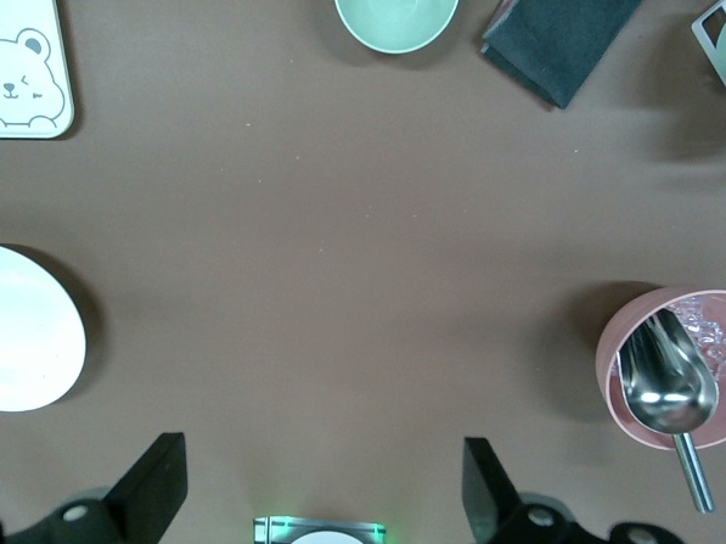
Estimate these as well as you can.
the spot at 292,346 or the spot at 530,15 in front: The spot at 530,15.
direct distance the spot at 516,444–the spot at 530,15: 0.535m.
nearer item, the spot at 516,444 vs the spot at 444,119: The spot at 444,119.
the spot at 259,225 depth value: 0.564m.
